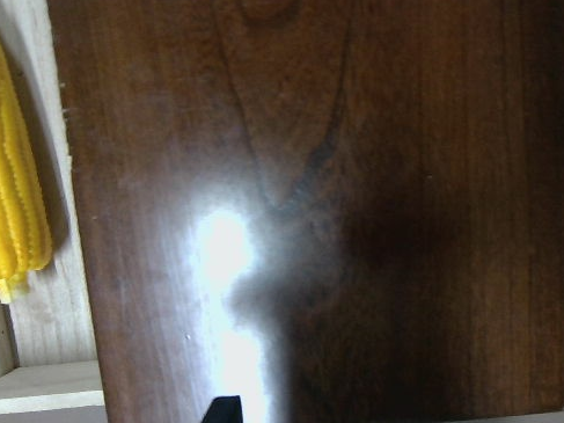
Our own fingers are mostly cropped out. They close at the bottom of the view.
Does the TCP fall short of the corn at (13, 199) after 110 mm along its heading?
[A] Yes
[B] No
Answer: A
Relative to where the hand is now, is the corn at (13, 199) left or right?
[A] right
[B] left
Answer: B
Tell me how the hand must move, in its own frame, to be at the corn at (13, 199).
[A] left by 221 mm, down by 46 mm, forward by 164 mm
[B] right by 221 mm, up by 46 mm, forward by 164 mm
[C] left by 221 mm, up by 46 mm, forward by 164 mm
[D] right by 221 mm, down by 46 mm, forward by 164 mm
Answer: C
